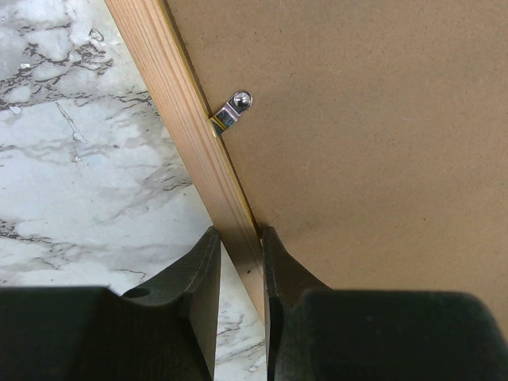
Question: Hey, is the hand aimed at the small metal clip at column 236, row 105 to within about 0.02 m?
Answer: no

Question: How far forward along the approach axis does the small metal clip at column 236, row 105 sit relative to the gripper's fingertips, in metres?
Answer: about 0.026 m

